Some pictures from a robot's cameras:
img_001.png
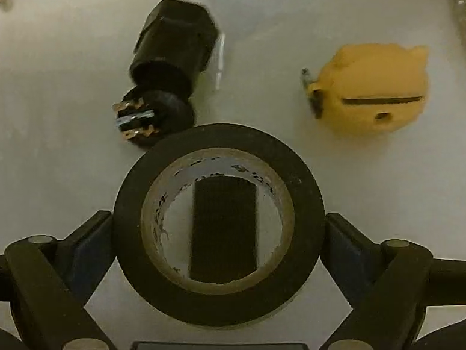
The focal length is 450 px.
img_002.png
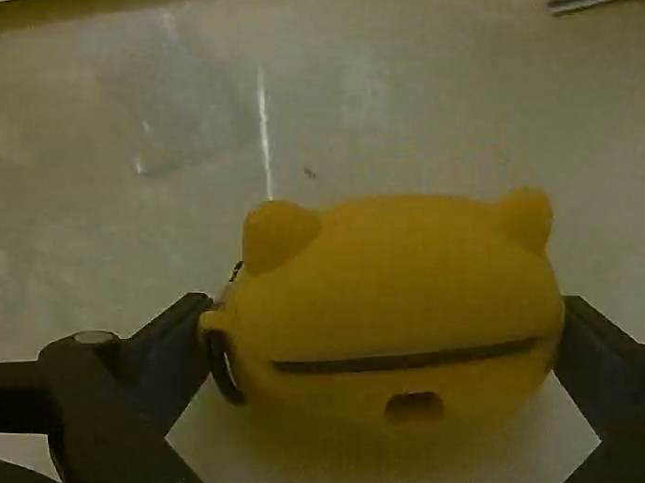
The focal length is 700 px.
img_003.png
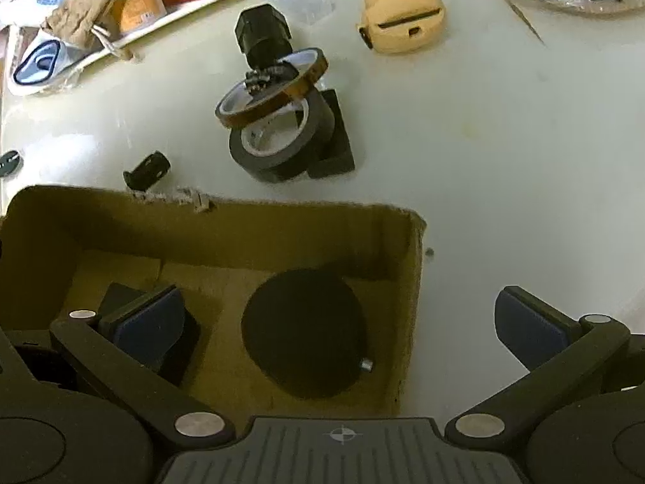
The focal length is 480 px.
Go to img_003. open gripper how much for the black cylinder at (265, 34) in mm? about 44 mm
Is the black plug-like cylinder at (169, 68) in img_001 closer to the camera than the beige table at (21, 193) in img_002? no
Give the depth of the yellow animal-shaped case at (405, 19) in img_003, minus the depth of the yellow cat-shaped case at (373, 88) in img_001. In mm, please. 123 mm
